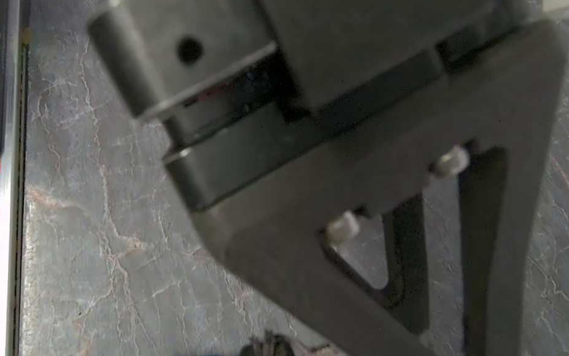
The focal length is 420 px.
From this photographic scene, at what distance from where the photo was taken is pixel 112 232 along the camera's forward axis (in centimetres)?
33.1

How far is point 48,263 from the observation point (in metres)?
0.314

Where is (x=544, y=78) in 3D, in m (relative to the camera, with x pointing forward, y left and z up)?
(0.071, -0.043, 0.016)

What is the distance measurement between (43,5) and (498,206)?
43.2 cm

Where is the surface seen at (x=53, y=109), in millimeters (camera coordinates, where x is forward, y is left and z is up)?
(348, 202, 57)

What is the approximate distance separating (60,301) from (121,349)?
0.056 metres

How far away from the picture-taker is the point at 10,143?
331 millimetres

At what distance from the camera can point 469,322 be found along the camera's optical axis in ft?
0.321

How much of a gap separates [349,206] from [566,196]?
47.1cm

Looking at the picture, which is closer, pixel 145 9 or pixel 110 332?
pixel 145 9

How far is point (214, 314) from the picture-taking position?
332mm

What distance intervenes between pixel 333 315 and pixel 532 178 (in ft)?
0.143

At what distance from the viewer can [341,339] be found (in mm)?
81

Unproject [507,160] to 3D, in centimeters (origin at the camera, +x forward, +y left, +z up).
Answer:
(7.7, -4.0, 0.3)

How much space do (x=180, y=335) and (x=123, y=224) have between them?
0.301ft

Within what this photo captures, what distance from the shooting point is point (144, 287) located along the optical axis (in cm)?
32.5

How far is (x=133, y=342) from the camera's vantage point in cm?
31.3

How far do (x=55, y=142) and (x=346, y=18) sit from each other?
0.350 meters

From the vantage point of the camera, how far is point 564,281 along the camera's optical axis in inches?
16.41

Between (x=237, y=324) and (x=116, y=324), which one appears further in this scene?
(x=237, y=324)
